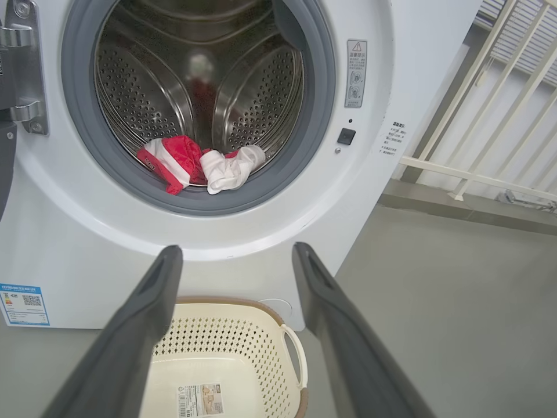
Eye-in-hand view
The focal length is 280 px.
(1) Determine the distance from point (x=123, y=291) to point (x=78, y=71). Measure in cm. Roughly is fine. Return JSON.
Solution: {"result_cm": 35}
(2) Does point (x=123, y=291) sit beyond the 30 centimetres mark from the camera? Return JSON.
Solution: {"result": true}
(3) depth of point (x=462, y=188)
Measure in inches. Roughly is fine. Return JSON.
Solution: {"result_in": 64}
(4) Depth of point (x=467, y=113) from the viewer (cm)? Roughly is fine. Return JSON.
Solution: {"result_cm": 145}
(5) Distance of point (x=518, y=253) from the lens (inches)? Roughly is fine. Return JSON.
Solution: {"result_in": 59}
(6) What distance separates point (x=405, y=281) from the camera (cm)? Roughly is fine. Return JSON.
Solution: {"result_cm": 103}
